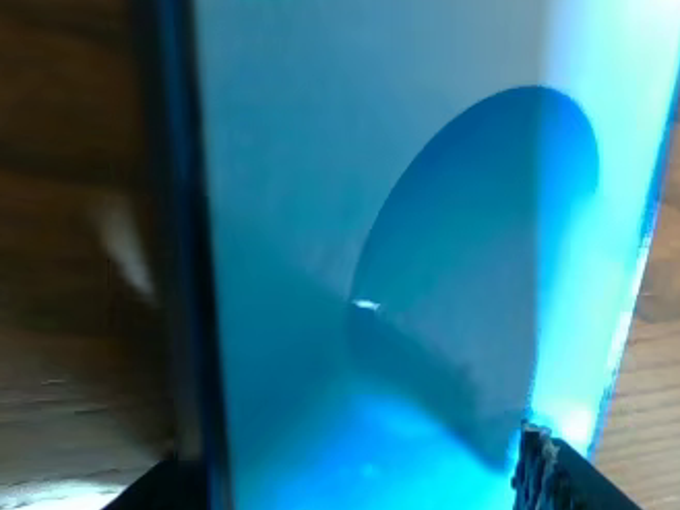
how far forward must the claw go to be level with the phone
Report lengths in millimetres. 10 mm.
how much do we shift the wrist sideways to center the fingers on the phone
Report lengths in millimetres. Right: 5 mm.
